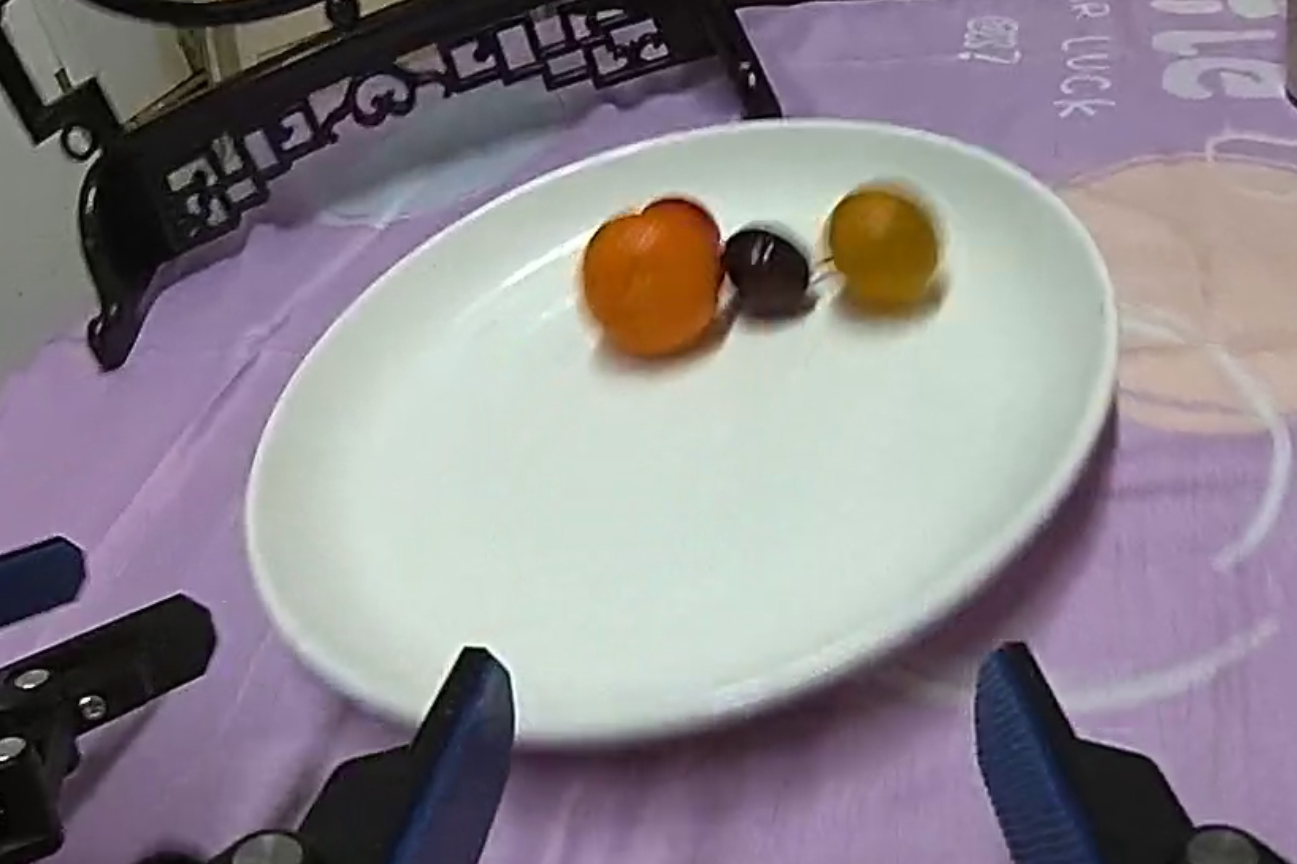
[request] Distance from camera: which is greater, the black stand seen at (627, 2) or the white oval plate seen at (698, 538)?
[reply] The black stand is the more distant one.
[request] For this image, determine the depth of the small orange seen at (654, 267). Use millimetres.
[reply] Looks like 292mm.
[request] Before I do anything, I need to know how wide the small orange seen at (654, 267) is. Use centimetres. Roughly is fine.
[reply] Looks like 4cm.
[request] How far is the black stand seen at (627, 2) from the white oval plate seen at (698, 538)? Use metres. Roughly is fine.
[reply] About 0.33m.
